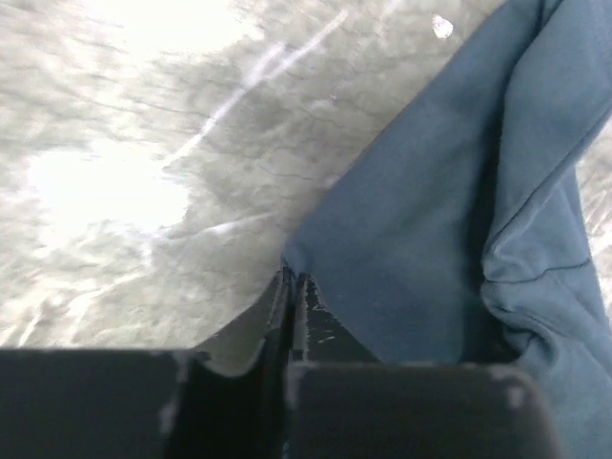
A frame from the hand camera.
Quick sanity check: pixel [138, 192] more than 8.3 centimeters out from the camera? Yes.
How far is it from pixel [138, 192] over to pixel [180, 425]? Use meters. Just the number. 0.121
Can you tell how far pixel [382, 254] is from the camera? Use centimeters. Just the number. 16.3
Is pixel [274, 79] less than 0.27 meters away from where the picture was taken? Yes.
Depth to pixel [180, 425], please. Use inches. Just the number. 1.4
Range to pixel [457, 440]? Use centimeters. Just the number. 2.9
